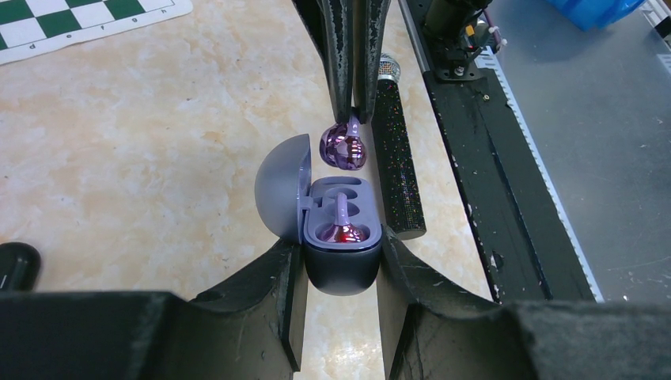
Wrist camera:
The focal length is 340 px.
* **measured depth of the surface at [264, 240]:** 34 centimeters
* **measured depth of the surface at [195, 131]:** 37 centimeters
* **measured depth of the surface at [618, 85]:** 55 centimeters
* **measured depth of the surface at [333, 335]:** 31 centimeters
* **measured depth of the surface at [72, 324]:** 3 centimeters
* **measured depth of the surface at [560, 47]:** 56 centimeters
